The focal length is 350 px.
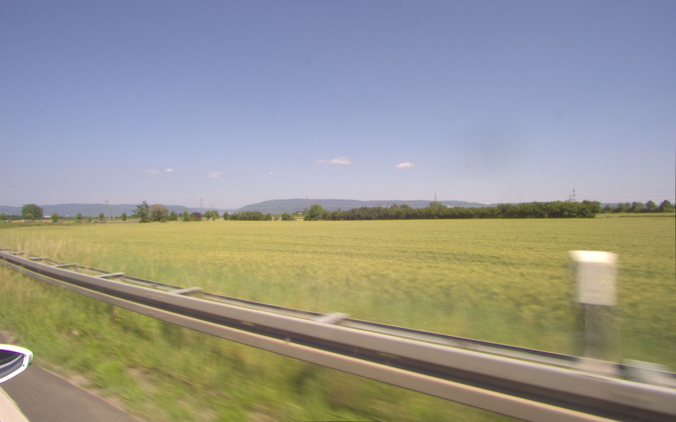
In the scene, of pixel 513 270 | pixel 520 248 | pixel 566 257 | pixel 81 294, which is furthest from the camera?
pixel 520 248

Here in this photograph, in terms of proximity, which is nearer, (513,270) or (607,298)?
(607,298)

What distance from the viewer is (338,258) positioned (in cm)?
1689

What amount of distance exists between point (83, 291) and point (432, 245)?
22.7 meters

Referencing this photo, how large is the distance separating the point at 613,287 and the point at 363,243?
1922cm

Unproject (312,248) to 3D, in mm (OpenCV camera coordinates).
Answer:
(-1810, 2147, 24517)

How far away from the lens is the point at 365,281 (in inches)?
406

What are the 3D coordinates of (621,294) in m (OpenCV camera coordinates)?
(6.58, 1.72, 8.04)

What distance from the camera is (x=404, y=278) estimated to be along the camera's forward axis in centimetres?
1055

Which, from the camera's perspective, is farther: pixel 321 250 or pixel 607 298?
pixel 321 250

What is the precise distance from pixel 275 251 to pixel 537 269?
15037 mm

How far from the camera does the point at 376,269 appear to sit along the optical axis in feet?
39.9

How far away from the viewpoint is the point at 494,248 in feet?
74.7

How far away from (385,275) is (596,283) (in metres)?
6.25

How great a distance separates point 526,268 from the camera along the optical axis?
14560 millimetres

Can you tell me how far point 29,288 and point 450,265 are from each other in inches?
578

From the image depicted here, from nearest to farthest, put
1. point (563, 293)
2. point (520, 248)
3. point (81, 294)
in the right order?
point (81, 294), point (563, 293), point (520, 248)

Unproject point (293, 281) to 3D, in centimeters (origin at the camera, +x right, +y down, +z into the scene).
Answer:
(-128, 175, 977)

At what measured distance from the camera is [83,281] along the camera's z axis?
5.00 meters

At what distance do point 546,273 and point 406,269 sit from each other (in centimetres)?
492

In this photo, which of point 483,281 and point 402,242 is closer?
point 483,281

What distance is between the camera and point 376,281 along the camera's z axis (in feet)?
33.2

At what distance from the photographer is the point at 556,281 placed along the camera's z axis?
10.5 m
